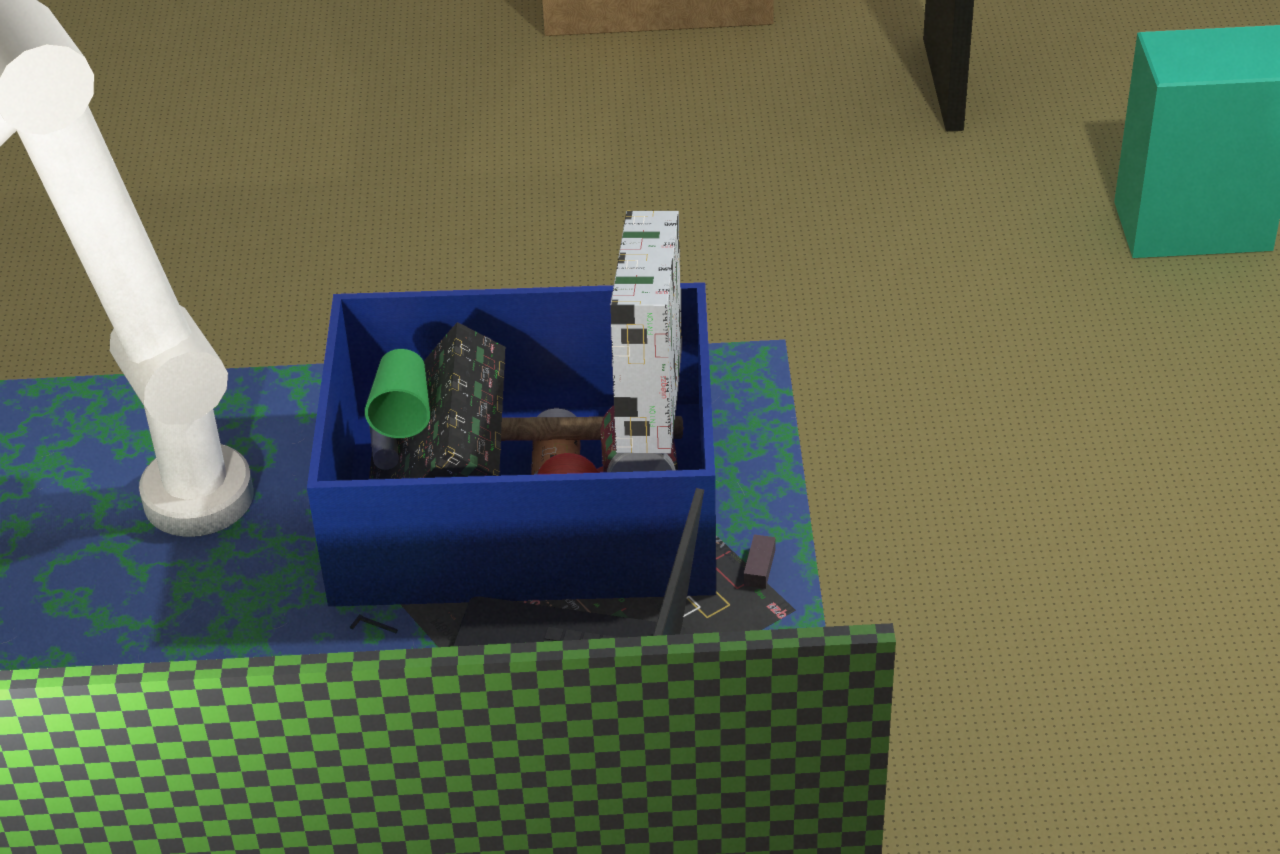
How much distance lies between the box @ <646, 332> and the cup @ <399, 396>, point to point in cm?
=> 33
How far into the scene is the cup @ <399, 396>, counting from the camera in cm?
=> 241
From the camera, how far is the block @ <759, 561> in cm?
=> 237
is the hex key @ <372, 623> more distant from the lens than the surface at <1117, 676>
(yes/no)
=> no
What distance separates the box @ <646, 332> from the camera in cm?
=> 221
Guess how far the surface at <766, 343> is from the lens. (Unit: cm)
=> 265
Need to know the nearer one: the surface at <743, 84> or the surface at <1106, 592>.
=> surface at <1106, 592>
